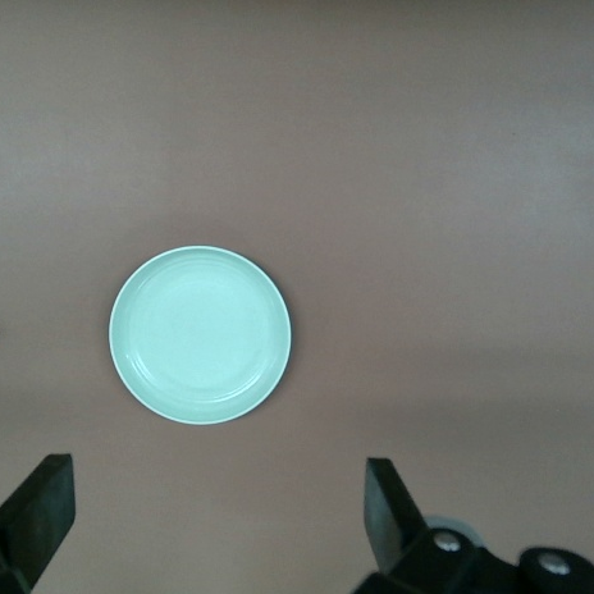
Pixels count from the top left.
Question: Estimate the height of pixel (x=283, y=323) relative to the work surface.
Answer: ~2 centimeters

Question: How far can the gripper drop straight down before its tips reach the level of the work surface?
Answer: ~40 centimeters

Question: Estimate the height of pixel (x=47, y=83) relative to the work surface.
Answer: ~0 centimeters

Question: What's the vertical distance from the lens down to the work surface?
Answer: ~55 centimeters

